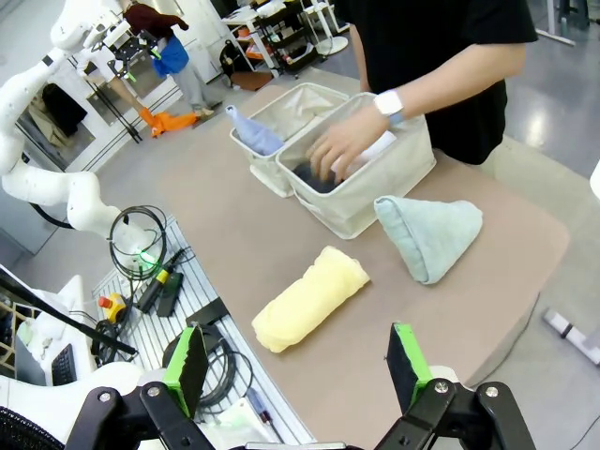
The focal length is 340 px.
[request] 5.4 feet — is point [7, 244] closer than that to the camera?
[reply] No.
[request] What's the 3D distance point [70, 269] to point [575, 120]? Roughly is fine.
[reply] About 15 feet, straight-line.
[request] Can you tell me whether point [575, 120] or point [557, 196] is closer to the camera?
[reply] Point [557, 196] is in front.
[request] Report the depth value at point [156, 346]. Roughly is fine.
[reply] It's roughly 3 feet from the lens.
